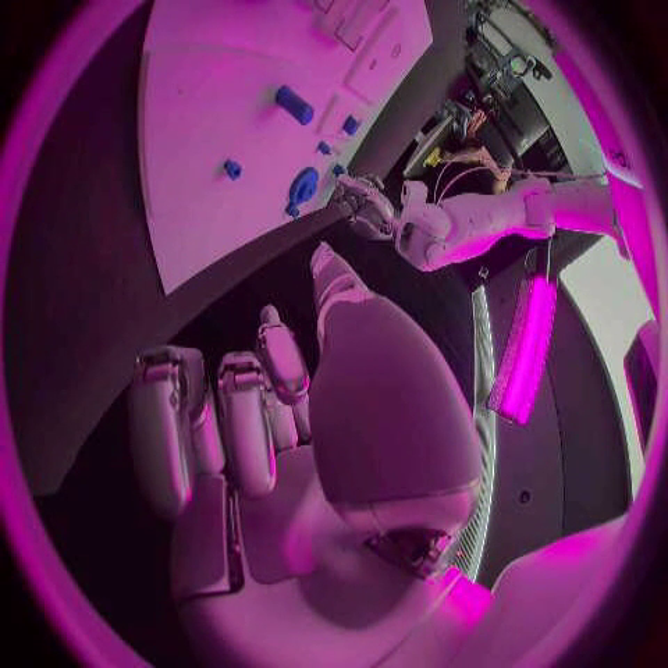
the spot at (210, 173) z-depth:
13 cm
camera-to-spot at (206, 184) distance:
13 cm
the spot at (359, 170) distance to camera:
42 cm
